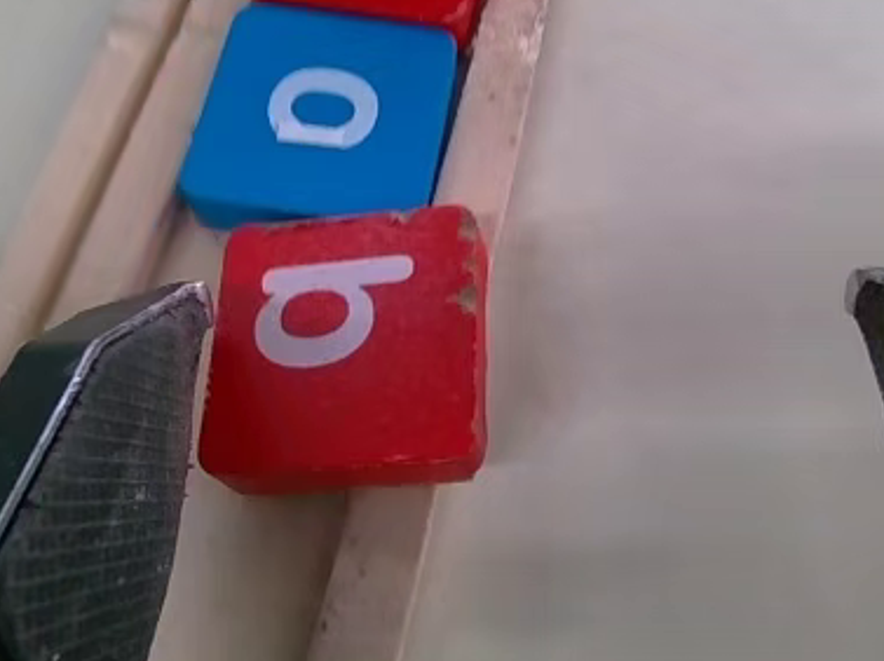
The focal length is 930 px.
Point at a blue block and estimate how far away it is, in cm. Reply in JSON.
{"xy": [324, 113], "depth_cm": 12.5}
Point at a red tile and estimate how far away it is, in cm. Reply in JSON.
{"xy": [345, 380], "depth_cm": 9.9}
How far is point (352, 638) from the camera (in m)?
0.102
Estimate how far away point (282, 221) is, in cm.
12.0
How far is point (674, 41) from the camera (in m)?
0.143
